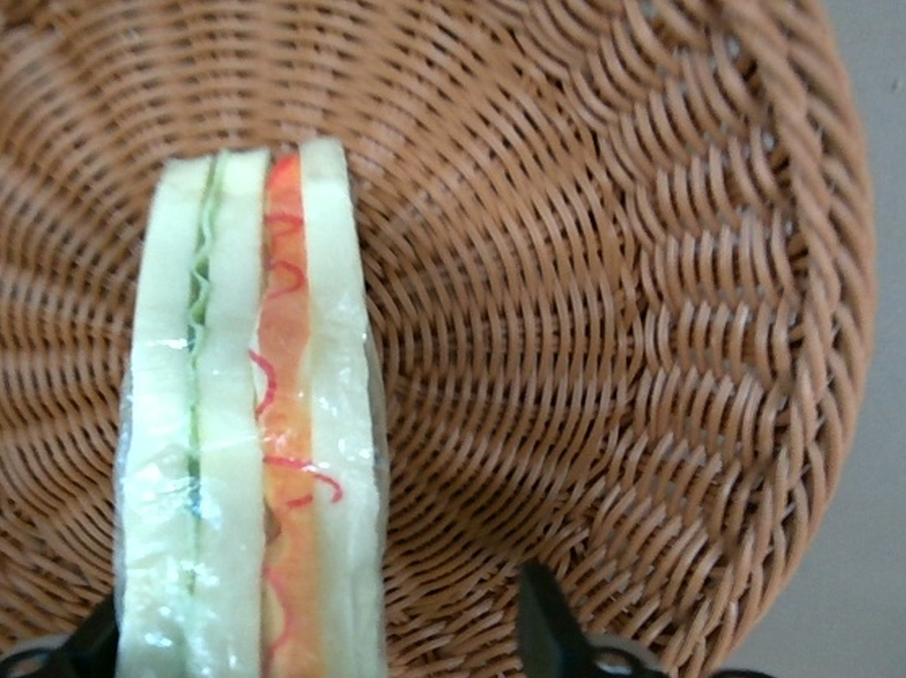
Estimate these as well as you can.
- What translation, sideways and vertical only, points the jaws at the basket at (x=636, y=303)?
- 3.2 inches right, then 2.7 inches up.
- Side of the sandwich at (x=254, y=465) with respect to the end effector: left or right?
- Left.
- Would the hand remain short of the basket at (x=636, y=303) following a 0.5 inches forward move along its axis?
- Yep.
